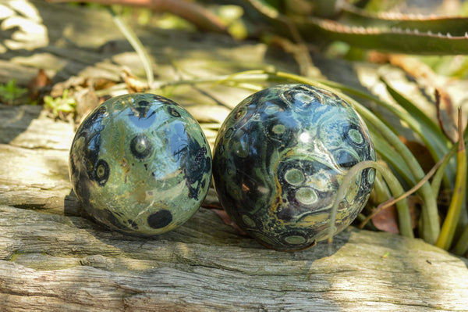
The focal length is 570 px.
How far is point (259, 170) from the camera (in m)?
0.225
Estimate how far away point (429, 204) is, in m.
0.269
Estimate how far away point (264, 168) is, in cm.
22.4
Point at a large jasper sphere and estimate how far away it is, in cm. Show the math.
Pixel: (291, 164)
Edge pixels: (260, 241), (322, 89)
Apparent span = √((322 − 260)² + (241 − 89)²) = 164 px
Physical span ≈ 6.5 cm
Distance from the camera = focal length × physical span / apparent span = 570 × 6.5 / 164 = 22.6 cm
